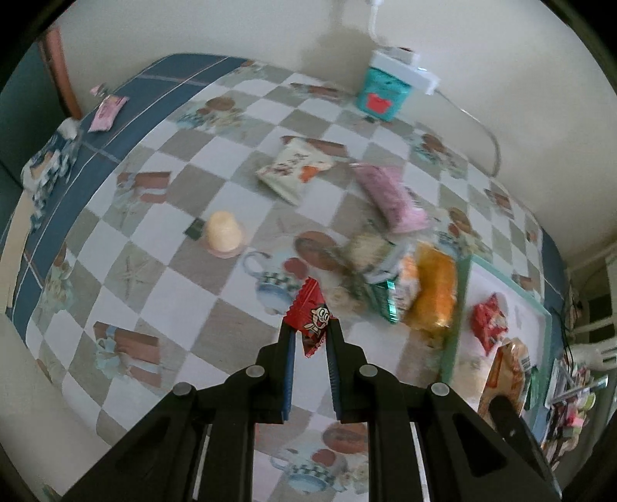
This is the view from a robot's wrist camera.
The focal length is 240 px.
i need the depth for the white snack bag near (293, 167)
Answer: 25.7 cm.
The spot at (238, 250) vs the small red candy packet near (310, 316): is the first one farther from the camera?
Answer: Yes.
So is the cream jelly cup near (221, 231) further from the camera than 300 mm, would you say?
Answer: No.
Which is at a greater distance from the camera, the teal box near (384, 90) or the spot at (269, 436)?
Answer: The teal box near (384, 90).
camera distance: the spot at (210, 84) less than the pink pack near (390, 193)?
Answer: No.
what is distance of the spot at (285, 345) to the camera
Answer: 9.0 cm.
